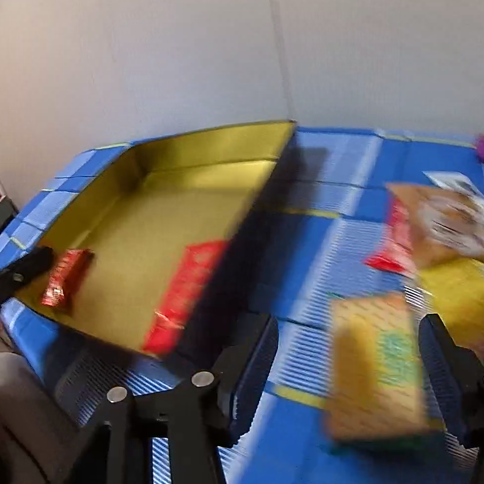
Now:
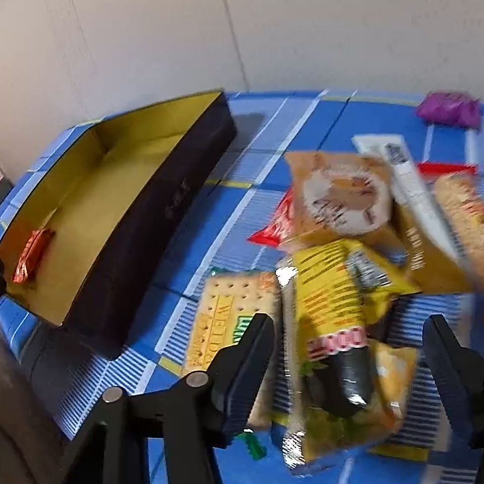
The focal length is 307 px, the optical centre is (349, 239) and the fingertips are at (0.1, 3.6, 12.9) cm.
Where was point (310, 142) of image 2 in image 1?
[387, 177]
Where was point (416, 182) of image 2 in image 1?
out of view
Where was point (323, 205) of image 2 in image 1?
[444, 231]
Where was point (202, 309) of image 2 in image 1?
[339, 331]
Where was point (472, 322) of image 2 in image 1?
out of view
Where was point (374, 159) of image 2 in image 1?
[462, 193]
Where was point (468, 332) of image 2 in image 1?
out of view
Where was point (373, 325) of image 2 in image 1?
out of view
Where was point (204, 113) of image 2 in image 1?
[288, 142]
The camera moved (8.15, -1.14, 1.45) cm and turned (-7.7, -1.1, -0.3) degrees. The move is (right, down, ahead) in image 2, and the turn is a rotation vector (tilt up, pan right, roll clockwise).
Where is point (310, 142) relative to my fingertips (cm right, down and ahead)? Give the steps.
Match in image 1: (387, 177)
Lens distortion: small
With the camera's turn undone = (387, 177) rotated by (7.7, 1.1, 0.3) degrees = (395, 133)
Parallax in x = 395 - 310 = 85 px
Pixels from centre = 395 - 349 = 46 px
Depth = (focal length * move right - pixels from centre * move ahead) / parallax = (307 * 8.15 - 46 * 1.45) / 85 = (2502.05 - 66.7) / 85 = 2435.35 / 85 = 28.7 cm
Right of the camera ≈ -3.7 cm
Down from the camera ≈ -9.4 cm
From the fingertips = (right, down, depth) - fingertips = (-3.7, -9.4, 28.7) - (0.1, 3.6, 12.9) = (-3.8, -13.0, 15.8) cm
Between the fingers? no
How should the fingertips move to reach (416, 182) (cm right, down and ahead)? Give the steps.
Match in image 1: out of view, so can't triangulate
Estimated depth ≈ 21.9 cm
Right of the camera ≈ 4.9 cm
Down from the camera ≈ -4.2 cm
From the fingertips = (right, down, depth) - fingertips = (4.9, -4.2, 21.9) - (0.1, 3.6, 12.9) = (4.8, -7.8, 9.0) cm
Between the fingers? no
